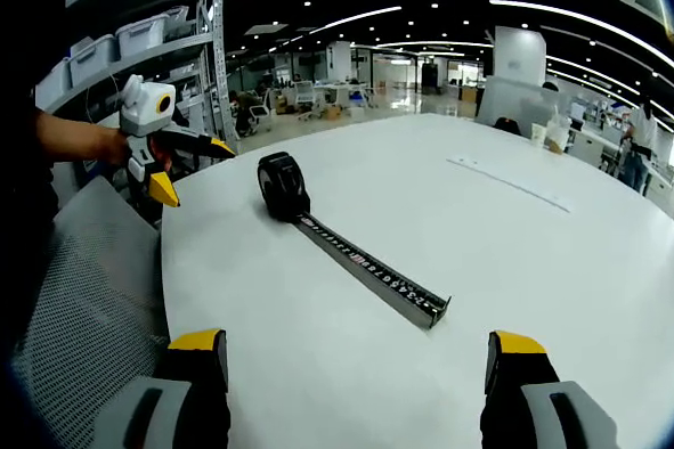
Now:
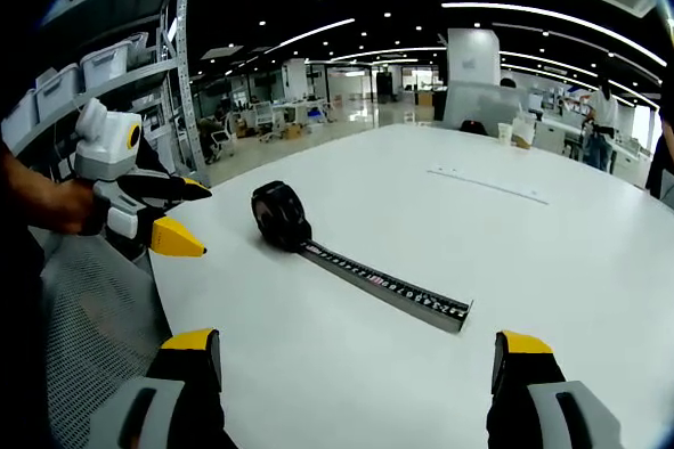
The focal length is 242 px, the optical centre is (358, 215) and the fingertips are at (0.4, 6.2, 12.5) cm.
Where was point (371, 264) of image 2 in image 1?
[360, 244]
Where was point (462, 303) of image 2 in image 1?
[439, 298]
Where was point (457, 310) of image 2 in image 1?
[432, 305]
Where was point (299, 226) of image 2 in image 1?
[297, 197]
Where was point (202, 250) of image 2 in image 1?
[176, 202]
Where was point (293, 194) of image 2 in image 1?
[294, 165]
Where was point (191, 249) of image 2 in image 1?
[167, 199]
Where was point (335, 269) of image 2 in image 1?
[323, 243]
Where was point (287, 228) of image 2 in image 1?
[285, 198]
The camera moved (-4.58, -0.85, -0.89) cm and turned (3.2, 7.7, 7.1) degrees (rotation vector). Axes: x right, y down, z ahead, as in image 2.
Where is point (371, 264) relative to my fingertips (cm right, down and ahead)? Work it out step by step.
In image 1: (360, 244)
Lens distortion: small
Without the rotation = (360, 244) rotated by (-3.2, -7.7, -7.1) degrees = (332, 260)
Parallax in x = 332 − 371 = -39 px
Pixels from centre = 332 − 358 = -26 px
Depth = (focal length × move right − pixels from centre × move ahead) / parallax = (242 × (-4.58) − (-26) × (-0.89)) / (-39) = (-1108.36 − 23.14) / (-39) = -1131.5 / (-39) = 29.0 cm
Right of the camera = (x − centre x) × depth / focal length = (371 − 358) × 29.0 / 242 = 1.6 cm
Down from the camera = (y − centre y) × depth / focal length = (264 − 215) × 29.0 / 242 = 5.9 cm
From the fingertips = (right, down, depth) − fingertips = (1.6, 5.9, 29.0) − (0.4, 6.2, 12.5) = (1.2, -0.3, 16.5) cm
Between the fingers? no
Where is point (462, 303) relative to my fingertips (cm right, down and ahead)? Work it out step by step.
In image 1: (439, 298)
Lens distortion: too large to triangulate
Estimated depth ≈ 20.4 cm
Right of the camera ≈ 9.9 cm
Down from the camera ≈ 8.4 cm
From the fingertips = (right, down, depth) − fingertips = (9.9, 8.4, 20.4) − (0.4, 6.2, 12.5) = (9.5, 2.2, 7.9) cm
Between the fingers? no
